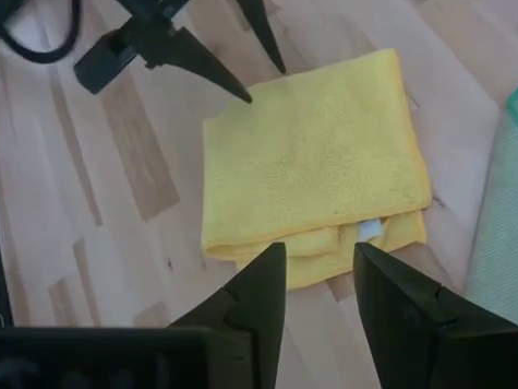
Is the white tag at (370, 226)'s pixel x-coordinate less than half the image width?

No.

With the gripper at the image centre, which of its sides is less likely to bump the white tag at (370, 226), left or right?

Left.

